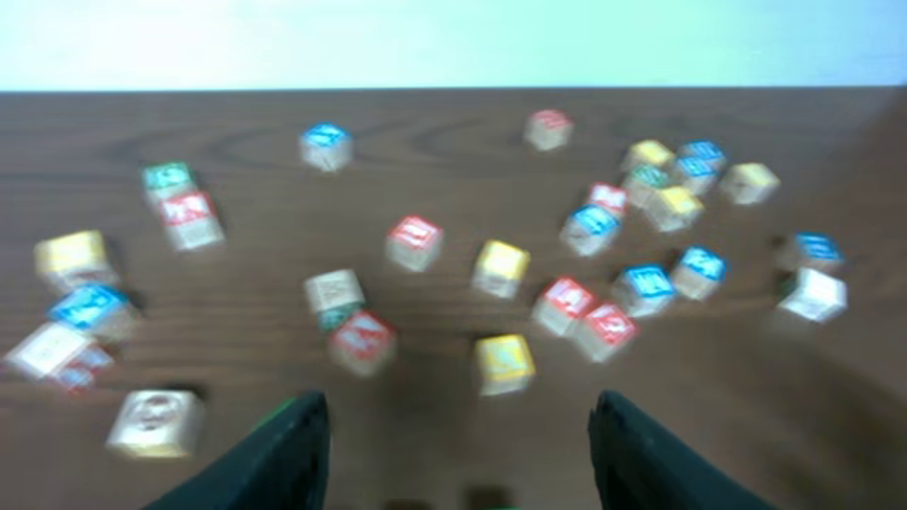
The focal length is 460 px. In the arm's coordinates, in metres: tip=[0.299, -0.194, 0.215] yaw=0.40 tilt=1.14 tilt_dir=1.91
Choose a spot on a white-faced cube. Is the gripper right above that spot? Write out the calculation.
White-faced cube: pixel (814, 292)
Where the gripper would land: below the image
Gap right in the image ≈ 0.335 m
Gap up in the image ≈ 0.188 m
Image right, in the arm's axes = (cos(yaw), sin(yaw)) = (cos(0.40), sin(0.40)) = (0.921, 0.389)
Image up, in the arm's axes = (-sin(yaw), cos(yaw)) = (-0.389, 0.921)
Move = gap right · image right + gap up · image up = 0.335 · (0.921, 0.389) + 0.188 · (-0.389, 0.921) = (0.235, 0.303) m
Target = tip + move = (0.299, -0.194) + (0.235, 0.303) = (0.534, 0.109) m
Distance to move = √(0.235² + 0.303²) = 0.383 m
Lined up (within 0.02 m)? 0.383 ≥ 0.02, so no
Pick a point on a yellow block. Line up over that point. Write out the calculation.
Yellow block: pixel (505, 356)
Where the gripper would land: below the image
Gap right in the image ≈ 0.059 m
Gap up in the image ≈ 0.112 m
Image right, in the arm's axes = (cos(yaw), sin(yaw)) = (cos(0.40), sin(0.40)) = (0.921, 0.389)
Image up, in the arm's axes = (-sin(yaw), cos(yaw)) = (-0.389, 0.921)
Move = gap right · image right + gap up · image up = 0.059 · (0.921, 0.389) + 0.112 · (-0.389, 0.921) = (0.011, 0.126) m
Target = tip + move = (0.299, -0.194) + (0.011, 0.126) = (0.310, -0.068) m
Distance to move = √(0.011² + 0.126²) = 0.126 m
Lined up to begin with (within 0.02 m)? 0.126 ≥ 0.02, so no
